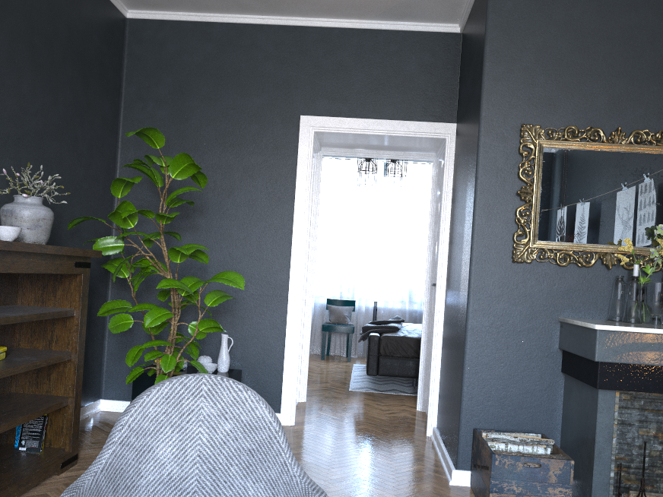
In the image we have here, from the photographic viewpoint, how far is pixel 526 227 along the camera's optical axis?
3737 mm

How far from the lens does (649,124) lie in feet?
12.3

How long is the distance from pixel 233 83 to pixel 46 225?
2.20 metres

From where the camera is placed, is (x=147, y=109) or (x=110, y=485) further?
(x=147, y=109)

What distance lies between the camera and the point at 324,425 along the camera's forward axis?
496cm

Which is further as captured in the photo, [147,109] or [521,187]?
[147,109]

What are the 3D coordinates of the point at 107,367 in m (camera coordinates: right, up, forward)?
(-1.68, -0.89, 5.02)

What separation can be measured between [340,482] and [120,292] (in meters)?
2.37

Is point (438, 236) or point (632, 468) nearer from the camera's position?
point (632, 468)

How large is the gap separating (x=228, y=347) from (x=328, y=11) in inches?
100

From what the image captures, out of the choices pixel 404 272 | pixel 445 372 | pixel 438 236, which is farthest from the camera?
pixel 404 272

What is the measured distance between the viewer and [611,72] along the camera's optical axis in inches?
149

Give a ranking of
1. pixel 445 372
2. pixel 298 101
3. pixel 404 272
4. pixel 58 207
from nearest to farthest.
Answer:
pixel 58 207 → pixel 445 372 → pixel 298 101 → pixel 404 272

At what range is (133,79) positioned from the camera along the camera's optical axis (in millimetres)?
5104

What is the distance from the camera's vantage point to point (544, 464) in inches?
123

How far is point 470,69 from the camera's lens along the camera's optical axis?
4375mm

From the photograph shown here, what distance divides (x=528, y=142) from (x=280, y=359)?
235cm

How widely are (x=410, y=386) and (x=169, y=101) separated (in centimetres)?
384

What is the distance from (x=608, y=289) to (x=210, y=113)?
9.97 ft

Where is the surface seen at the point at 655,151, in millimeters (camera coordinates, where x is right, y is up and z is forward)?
(1774, 529, 3721)

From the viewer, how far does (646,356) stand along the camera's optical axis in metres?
3.12

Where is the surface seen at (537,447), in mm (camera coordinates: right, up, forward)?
(1017, -987, 3303)

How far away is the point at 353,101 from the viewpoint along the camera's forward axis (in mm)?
5007
